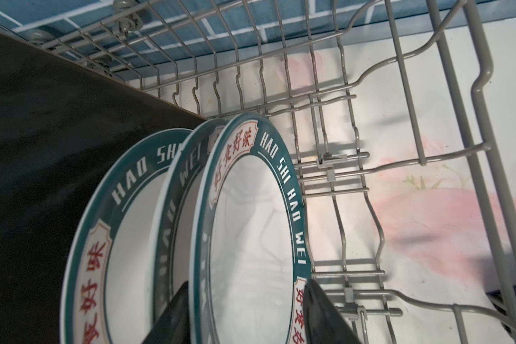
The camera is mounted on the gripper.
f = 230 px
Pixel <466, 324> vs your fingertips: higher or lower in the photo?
In the photo, pixel <466, 324> appears lower than the fingertips.
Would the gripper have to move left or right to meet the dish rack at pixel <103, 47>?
left
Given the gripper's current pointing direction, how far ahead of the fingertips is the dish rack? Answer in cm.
Approximately 26.0 centimetres.
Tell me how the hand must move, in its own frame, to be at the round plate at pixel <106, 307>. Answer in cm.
The round plate at pixel <106, 307> is 7.0 centimetres to the left, 2.6 centimetres down and 0.6 centimetres forward.
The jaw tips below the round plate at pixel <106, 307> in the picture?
No.
